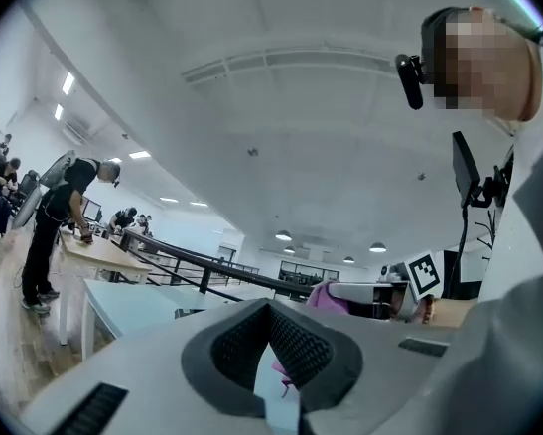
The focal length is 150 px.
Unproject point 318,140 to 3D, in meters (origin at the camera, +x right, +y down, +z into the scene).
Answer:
(0.902, -1.494, 2.666)

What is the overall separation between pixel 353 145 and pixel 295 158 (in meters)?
1.24

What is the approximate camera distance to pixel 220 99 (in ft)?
7.50

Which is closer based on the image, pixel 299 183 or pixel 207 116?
pixel 207 116

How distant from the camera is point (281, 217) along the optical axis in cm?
553.6

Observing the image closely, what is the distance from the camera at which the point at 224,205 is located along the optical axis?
3873mm

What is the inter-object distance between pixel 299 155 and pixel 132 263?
129.24 inches

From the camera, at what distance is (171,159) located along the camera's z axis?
2.10 metres

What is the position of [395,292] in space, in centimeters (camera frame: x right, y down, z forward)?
(19.2, 11.5, 17.8)

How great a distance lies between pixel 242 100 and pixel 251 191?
8.679 feet

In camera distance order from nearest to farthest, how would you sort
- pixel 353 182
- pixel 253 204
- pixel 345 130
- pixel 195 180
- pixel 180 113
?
pixel 180 113 < pixel 345 130 < pixel 195 180 < pixel 353 182 < pixel 253 204

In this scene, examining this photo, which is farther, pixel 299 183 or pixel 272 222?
pixel 272 222

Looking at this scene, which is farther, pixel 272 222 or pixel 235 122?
pixel 272 222

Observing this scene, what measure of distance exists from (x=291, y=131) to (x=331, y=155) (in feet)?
3.11

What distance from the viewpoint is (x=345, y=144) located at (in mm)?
2556

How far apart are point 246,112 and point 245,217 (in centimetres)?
327.8

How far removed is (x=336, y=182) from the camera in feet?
11.28

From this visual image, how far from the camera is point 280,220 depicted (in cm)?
569.1

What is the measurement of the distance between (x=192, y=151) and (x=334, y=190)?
10.917 feet

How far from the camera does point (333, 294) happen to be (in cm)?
22.8

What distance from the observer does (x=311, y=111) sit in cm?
221.6

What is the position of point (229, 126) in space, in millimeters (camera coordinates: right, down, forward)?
(-865, -1906, 2811)

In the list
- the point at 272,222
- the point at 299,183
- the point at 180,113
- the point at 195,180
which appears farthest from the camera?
the point at 272,222
